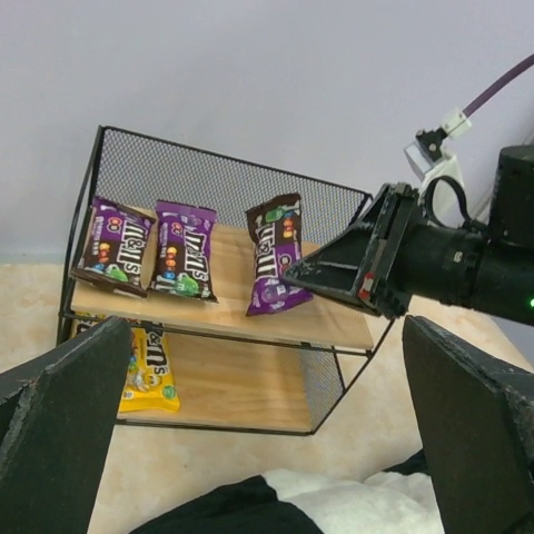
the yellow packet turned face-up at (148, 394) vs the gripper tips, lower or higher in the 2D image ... lower
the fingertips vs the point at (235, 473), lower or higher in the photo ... higher
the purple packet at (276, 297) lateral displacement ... right: 0.9 cm
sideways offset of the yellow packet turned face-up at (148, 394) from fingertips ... left: 12.4 cm
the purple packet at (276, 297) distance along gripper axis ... 17.0 cm
